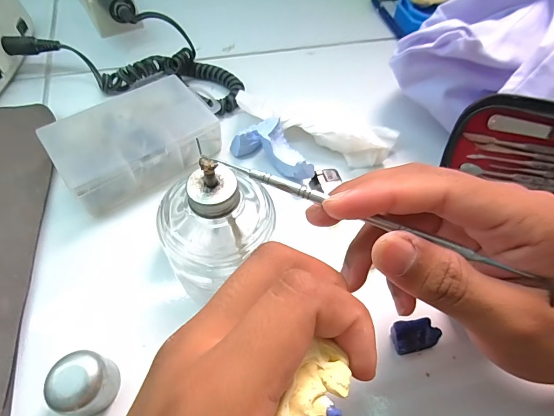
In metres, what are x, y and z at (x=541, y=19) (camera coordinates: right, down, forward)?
(0.217, -0.154, 0.289)

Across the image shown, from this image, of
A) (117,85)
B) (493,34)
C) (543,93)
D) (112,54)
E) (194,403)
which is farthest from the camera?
(112,54)

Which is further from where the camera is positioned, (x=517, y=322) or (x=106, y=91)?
(x=106, y=91)

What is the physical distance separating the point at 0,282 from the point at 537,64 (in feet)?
1.292

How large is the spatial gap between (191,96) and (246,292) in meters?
0.216

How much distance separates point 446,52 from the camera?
0.263 meters

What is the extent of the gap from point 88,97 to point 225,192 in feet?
0.698

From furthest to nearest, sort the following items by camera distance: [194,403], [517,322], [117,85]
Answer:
[117,85]
[517,322]
[194,403]

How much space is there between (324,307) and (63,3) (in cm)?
47.2

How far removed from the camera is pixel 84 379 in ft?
0.579

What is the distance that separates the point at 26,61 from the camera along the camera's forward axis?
13.41 inches

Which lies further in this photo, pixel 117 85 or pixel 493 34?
pixel 117 85

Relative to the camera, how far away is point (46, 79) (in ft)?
1.092

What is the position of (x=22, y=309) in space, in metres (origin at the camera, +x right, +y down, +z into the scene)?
(-0.156, 0.062, 0.216)

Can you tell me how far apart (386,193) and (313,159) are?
0.164m

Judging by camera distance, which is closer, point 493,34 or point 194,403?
point 194,403

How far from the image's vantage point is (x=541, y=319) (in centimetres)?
13.3

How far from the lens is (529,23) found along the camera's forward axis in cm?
28.4

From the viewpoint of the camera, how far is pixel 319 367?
4.39 inches

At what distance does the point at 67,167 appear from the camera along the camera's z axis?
23.8cm

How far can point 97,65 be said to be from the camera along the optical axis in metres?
0.345

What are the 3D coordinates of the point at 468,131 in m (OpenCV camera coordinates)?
(0.137, -0.055, 0.252)

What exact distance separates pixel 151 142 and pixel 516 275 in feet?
0.790
